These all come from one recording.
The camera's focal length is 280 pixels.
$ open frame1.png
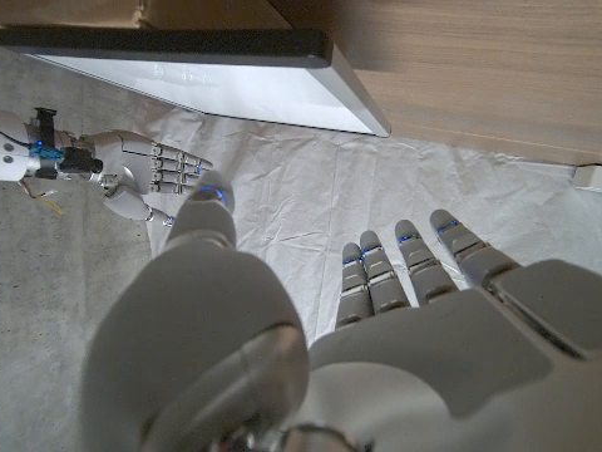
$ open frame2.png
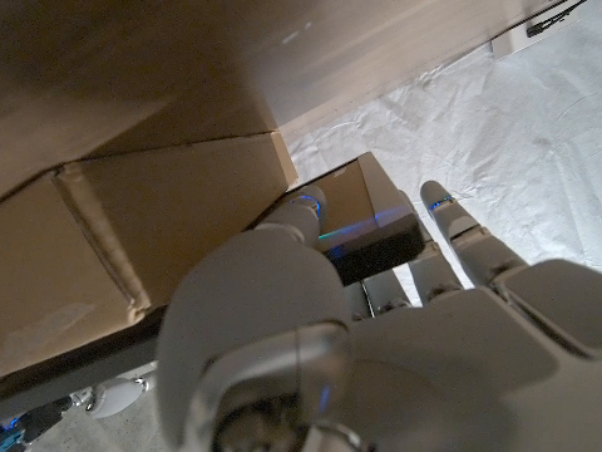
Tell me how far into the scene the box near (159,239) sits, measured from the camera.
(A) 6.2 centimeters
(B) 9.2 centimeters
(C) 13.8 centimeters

C

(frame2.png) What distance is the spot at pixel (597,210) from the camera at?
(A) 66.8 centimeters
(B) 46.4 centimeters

A

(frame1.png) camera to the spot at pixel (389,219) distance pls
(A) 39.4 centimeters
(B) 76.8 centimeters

B

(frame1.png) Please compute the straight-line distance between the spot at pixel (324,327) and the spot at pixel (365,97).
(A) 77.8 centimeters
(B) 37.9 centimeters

A

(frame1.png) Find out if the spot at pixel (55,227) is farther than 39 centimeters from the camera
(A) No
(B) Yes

B

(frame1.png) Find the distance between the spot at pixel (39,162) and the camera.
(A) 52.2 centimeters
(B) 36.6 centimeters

B

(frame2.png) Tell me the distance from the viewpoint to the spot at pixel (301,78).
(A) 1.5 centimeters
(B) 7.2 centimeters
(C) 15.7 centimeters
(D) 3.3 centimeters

C

